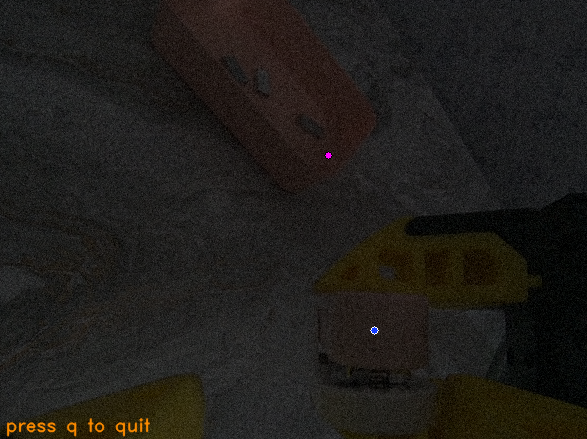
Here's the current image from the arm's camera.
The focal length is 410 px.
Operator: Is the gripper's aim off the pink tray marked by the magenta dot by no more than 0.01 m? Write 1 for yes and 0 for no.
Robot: 0
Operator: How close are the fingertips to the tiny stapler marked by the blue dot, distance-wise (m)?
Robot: 0.020
